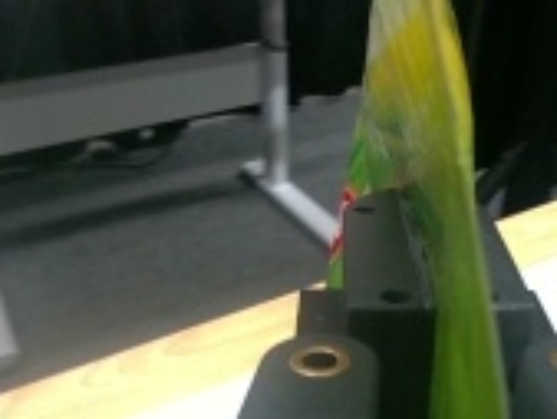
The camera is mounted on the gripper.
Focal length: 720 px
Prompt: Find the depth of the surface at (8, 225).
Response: About 1.80 metres

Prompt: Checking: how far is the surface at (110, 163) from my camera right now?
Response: About 2.12 metres

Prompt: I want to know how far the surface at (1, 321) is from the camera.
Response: About 1.42 metres

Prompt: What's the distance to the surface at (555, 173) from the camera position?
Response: About 1.48 metres

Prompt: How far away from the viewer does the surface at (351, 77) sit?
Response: About 2.56 metres

